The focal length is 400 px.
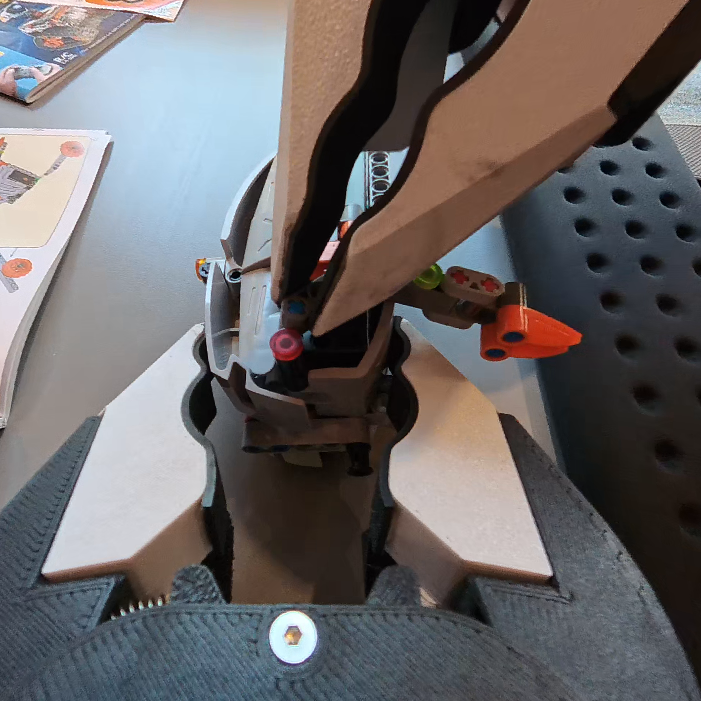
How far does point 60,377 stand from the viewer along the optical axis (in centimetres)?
15.8

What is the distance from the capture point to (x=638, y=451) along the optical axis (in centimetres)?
15.5

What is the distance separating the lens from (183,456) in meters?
0.077

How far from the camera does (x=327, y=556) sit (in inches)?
5.56

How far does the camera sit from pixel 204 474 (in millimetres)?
74

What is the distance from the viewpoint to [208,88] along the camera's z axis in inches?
10.27

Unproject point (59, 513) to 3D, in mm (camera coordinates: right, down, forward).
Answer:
(-51, 29, 63)

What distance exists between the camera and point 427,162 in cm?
7.2

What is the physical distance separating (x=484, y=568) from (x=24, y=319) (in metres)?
0.195

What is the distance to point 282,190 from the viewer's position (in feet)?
0.284

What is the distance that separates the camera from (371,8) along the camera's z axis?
72mm

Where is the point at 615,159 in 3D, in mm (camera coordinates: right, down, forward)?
(136, -100, 231)

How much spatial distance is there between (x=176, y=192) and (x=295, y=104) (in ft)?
0.546

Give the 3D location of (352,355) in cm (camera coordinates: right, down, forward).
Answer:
(0.0, 0.1, 10.6)

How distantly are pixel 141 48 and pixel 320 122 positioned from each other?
0.985 feet

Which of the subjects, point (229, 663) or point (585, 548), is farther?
point (585, 548)

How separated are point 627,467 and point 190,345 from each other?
6.11 inches

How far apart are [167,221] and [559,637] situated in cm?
22.3

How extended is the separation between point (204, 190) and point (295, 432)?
0.167 metres
